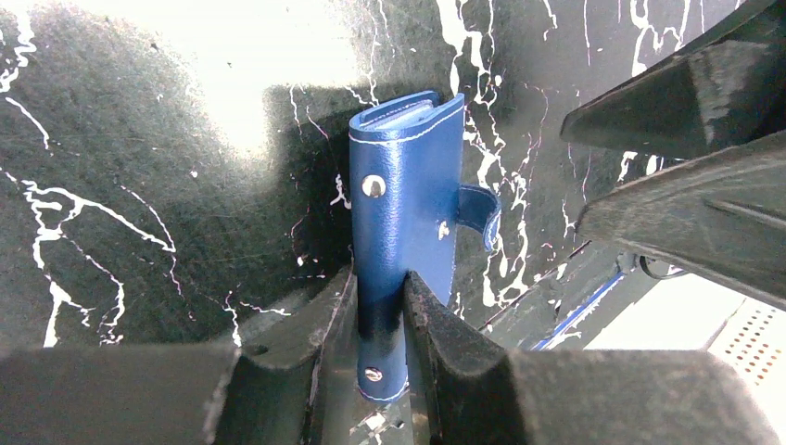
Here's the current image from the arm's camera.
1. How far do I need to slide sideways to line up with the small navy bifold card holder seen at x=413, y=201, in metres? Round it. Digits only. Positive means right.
0.01
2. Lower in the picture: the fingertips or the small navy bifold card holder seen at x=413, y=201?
the fingertips
